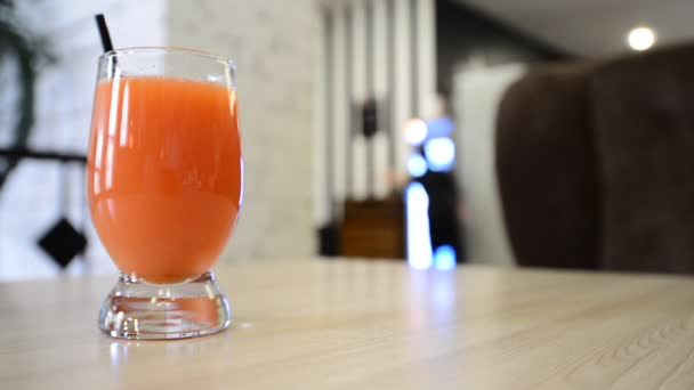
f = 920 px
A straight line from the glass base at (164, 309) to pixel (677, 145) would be 14.4 inches long.
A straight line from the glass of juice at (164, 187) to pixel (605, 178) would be 12.9 inches long.
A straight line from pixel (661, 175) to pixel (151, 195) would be 13.8 inches long.
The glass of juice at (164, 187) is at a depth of 18.0 inches.
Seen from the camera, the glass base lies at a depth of 17.9 inches.
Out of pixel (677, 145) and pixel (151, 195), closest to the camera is pixel (151, 195).
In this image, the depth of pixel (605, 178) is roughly 25.3 inches.
